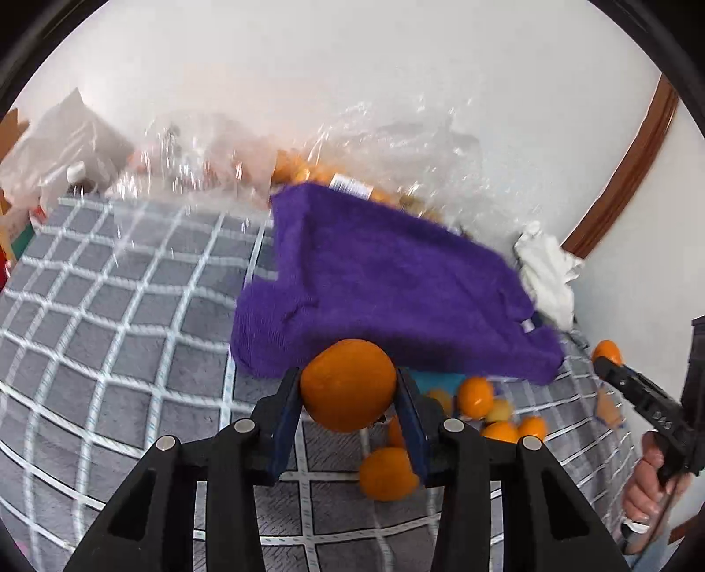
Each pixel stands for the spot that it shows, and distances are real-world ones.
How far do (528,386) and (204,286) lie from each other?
13.37 inches

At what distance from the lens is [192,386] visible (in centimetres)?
13.4

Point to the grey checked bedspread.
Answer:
[110,317]

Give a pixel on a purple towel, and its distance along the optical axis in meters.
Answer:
[379,282], 0.266 meters

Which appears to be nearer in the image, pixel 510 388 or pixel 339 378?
pixel 339 378

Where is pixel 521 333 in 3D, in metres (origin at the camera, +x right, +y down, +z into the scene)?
(0.231, 0.038, 0.309)

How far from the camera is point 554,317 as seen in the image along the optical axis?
0.364m

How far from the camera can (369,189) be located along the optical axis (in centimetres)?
35.1

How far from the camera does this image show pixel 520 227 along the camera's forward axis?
46.4cm

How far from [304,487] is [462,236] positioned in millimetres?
371

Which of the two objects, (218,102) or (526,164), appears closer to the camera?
(218,102)

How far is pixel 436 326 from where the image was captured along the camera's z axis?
0.833 ft

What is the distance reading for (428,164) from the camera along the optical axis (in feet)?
1.296

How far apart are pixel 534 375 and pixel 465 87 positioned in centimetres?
44.5

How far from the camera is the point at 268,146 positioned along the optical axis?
0.299 m

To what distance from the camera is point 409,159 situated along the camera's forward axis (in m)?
0.386

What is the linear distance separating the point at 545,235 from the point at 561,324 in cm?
18.9

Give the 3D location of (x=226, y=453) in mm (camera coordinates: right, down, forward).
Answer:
(-34, 41, 61)

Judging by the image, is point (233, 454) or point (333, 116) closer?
point (233, 454)
